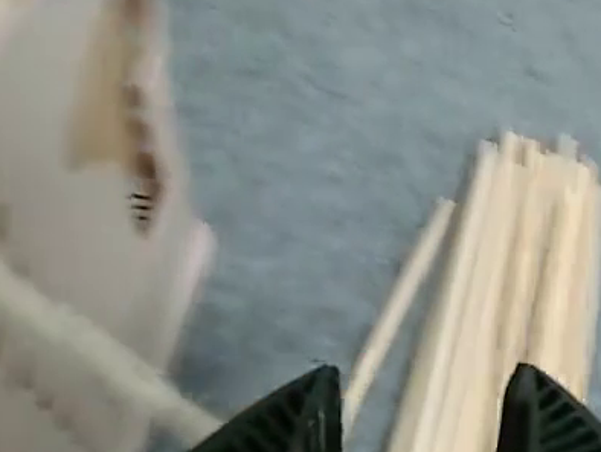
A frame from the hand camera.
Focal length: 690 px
Find the distance between the surface at 464,235 and the camera. Roughly is fine.
It's 266 millimeters away.
What is the depth value of the surface at 232,196? Roughly is fine.
The camera is 280 millimeters from the surface at 232,196.
The surface at 325,257 vs the surface at 325,69, which is nearer the lens?
Looks like the surface at 325,257.
Does the surface at 333,58 fall at a range of less than 700 millimeters from the camera? Write 1 for yes and 0 for no.
1
Based on this photo, what's the distance between the surface at 464,235 and the surface at 333,58? Roughly is fine.
Close to 108 millimeters.
I'm checking: the surface at 496,370 further than 430 millimeters from the camera? Write 1 for yes and 0 for no.
0
Compute the depth of the surface at 501,138 in camera coordinates. Roughly is fine.
It's about 298 millimeters away.
Length of the straight line joining the surface at 496,370 and the surface at 325,257? Roughly is fine.
Approximately 77 millimeters.
